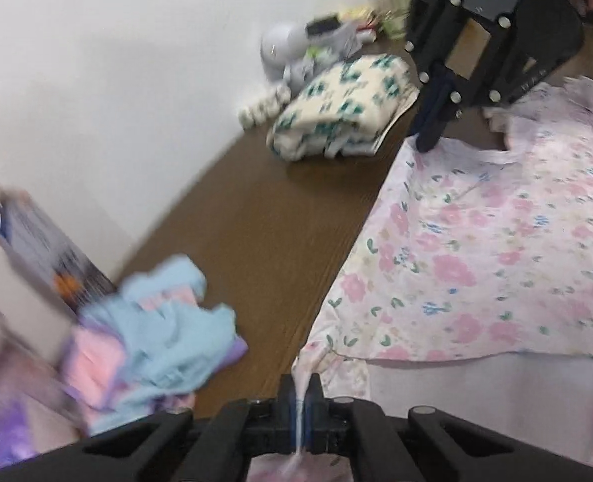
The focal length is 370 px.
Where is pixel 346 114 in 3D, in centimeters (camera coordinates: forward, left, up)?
(35.5, -4.9, 12.7)

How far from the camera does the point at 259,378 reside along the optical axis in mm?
239

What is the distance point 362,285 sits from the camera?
227 mm

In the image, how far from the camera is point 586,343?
0.148 meters

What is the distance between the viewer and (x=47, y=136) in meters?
0.390

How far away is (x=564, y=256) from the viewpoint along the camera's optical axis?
7.70 inches

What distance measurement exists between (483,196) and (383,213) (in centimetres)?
8.7

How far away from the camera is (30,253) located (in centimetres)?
33.0

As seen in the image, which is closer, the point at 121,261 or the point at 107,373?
the point at 107,373

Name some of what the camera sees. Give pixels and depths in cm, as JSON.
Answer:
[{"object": "carton", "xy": [45, 254], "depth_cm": 34.2}, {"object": "pink flowery garment", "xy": [523, 254], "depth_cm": 21.0}]

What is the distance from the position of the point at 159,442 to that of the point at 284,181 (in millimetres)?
370

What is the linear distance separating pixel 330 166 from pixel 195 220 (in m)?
0.177

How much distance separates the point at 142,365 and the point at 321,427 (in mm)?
194

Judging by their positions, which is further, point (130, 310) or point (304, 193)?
point (304, 193)

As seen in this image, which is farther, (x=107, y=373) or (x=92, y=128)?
(x=92, y=128)

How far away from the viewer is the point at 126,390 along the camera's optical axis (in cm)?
24.4

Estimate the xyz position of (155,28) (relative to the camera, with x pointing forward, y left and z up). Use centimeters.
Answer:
(48.3, 21.7, 34.2)

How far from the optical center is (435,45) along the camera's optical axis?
222 millimetres
